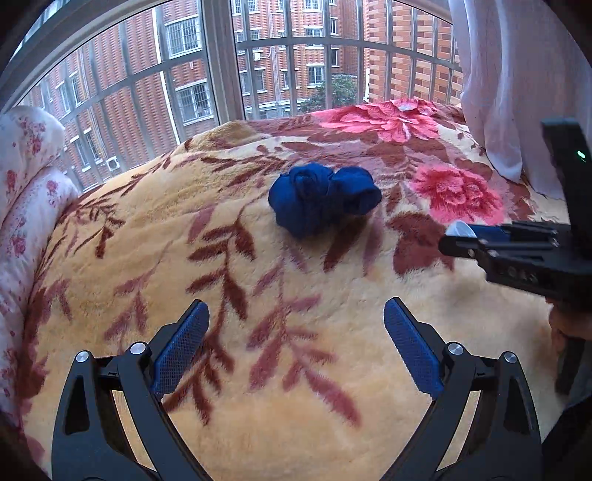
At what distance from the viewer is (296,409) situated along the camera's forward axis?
11.9 cm

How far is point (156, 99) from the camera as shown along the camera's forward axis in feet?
1.42

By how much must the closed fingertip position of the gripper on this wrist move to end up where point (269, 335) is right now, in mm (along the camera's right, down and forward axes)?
(-23, 42, 41)

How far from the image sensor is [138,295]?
0.597 feet

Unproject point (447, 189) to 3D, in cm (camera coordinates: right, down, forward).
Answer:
(23.1, -7.9, 29.2)

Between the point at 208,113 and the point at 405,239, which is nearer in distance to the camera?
the point at 405,239

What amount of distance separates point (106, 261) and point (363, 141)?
0.47 m

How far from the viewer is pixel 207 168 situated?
35.0 cm

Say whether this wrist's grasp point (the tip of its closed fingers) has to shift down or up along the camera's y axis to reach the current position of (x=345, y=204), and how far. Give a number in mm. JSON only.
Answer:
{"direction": "up", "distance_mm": 70}

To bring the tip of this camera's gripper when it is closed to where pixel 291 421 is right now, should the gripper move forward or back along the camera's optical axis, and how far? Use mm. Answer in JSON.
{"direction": "back", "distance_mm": 21}

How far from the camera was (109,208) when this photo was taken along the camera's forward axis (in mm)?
300

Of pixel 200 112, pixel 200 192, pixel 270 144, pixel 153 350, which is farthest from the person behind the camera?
pixel 200 112

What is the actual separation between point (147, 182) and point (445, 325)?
481mm

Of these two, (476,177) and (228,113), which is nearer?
(476,177)

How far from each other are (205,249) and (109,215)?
23.2 centimetres

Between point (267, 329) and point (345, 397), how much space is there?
84 millimetres

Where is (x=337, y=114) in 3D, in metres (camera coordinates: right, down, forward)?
(0.098, -0.310, 0.491)

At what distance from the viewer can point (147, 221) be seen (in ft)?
0.88

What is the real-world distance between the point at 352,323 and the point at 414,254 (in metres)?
0.11

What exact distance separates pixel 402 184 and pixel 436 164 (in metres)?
0.13

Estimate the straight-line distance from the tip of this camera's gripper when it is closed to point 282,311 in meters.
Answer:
0.06

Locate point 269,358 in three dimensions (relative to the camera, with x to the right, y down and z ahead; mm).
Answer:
(-22, 91, 159)

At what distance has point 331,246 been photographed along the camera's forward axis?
230mm

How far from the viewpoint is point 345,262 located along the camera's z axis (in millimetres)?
218

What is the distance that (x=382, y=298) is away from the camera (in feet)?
0.63

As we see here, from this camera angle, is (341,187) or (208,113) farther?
(208,113)

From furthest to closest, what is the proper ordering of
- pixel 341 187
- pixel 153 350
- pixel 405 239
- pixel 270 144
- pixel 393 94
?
pixel 393 94 → pixel 270 144 → pixel 405 239 → pixel 341 187 → pixel 153 350
